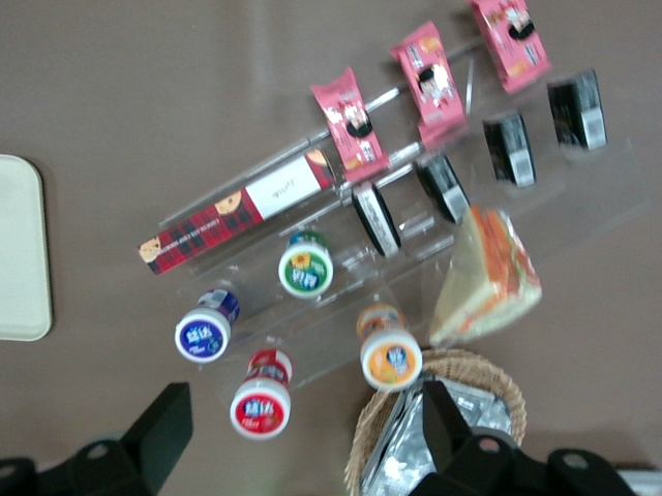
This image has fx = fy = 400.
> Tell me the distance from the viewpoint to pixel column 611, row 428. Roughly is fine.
about 0.65 meters
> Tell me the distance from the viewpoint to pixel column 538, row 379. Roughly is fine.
about 0.63 meters
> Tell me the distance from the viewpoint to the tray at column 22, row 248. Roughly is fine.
about 0.56 meters
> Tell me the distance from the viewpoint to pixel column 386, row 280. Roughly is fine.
about 0.58 meters
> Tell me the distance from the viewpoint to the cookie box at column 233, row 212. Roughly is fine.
about 0.44 meters
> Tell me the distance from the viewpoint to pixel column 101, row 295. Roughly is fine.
about 0.58 meters
